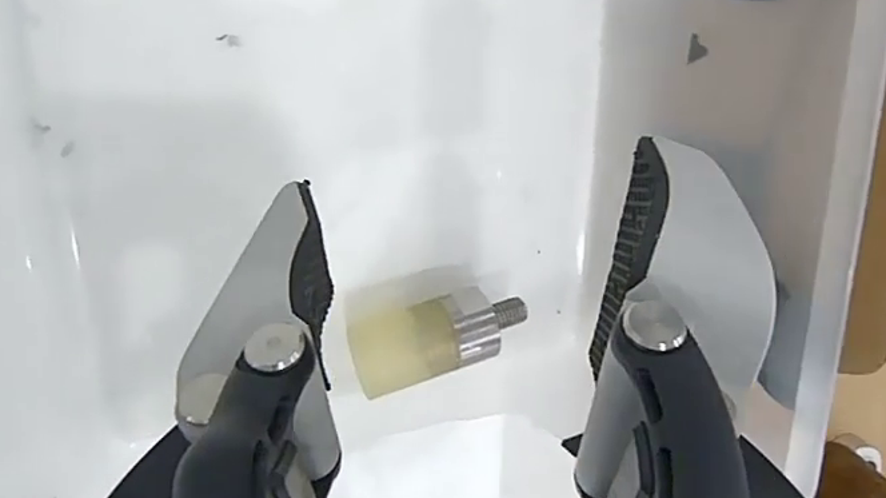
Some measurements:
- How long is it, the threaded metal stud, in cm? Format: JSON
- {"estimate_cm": 5.7}
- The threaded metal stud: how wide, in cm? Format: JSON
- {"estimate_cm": 3.5}
